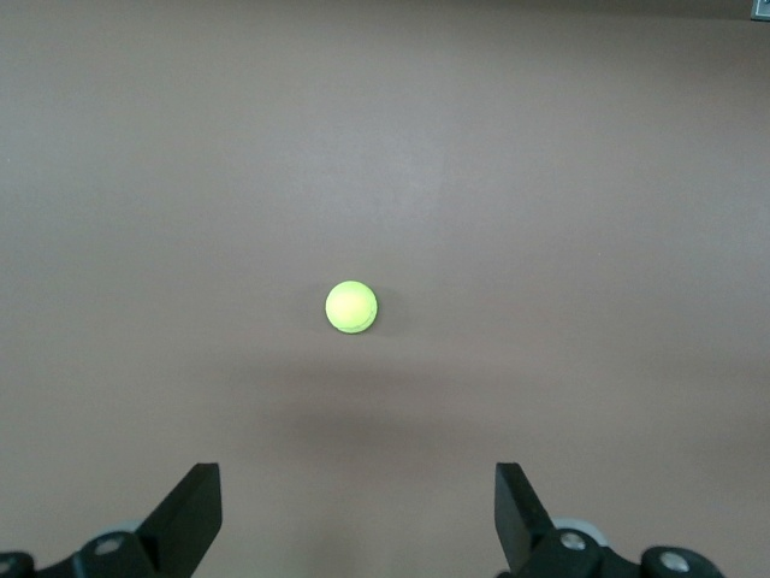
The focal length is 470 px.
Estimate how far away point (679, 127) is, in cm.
60.4
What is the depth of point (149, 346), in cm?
63.3
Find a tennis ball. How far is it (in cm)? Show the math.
Position in the image: (351, 301)
Endpoints: (326, 307), (377, 307)
Size in pixels = 377 − 326 = 51 px
Actual size ≈ 6.3 cm
Depth = focal length × actual size ÷ size in pixels = 470 × 6.3 ÷ 51 = 58.1 cm
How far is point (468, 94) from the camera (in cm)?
60.1
